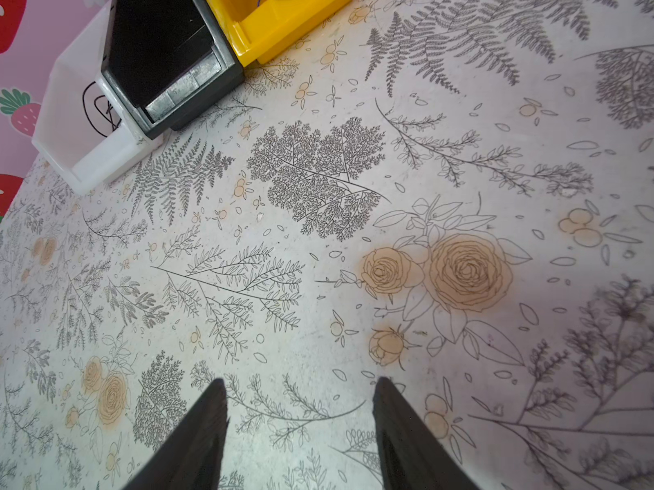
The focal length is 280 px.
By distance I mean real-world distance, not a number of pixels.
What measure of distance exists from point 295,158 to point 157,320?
17.7 cm

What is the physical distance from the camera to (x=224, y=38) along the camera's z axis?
22.6 cm

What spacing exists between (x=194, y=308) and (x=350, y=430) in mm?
144

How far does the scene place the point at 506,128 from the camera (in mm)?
167

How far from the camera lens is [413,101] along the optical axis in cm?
19.4

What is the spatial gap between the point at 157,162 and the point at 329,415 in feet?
0.987

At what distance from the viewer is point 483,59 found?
184 mm

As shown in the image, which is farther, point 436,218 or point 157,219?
point 157,219

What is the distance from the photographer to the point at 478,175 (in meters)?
0.165

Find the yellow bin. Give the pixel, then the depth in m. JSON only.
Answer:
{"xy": [273, 25], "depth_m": 0.224}

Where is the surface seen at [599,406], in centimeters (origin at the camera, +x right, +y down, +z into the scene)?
(10.7, 6.0, 12.3)

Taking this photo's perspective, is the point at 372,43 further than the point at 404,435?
Yes

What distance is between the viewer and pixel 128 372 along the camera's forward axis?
224 millimetres

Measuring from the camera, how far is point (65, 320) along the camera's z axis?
0.282m

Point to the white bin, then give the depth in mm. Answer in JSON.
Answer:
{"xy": [82, 140], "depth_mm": 311}

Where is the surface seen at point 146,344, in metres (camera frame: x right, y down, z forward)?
(-0.157, 0.081, 0.225)

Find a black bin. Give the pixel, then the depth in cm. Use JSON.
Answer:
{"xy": [188, 81], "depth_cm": 24.3}

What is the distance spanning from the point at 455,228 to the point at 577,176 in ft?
0.190

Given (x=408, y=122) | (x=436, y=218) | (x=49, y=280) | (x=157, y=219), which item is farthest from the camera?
(x=49, y=280)

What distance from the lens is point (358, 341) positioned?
0.163m
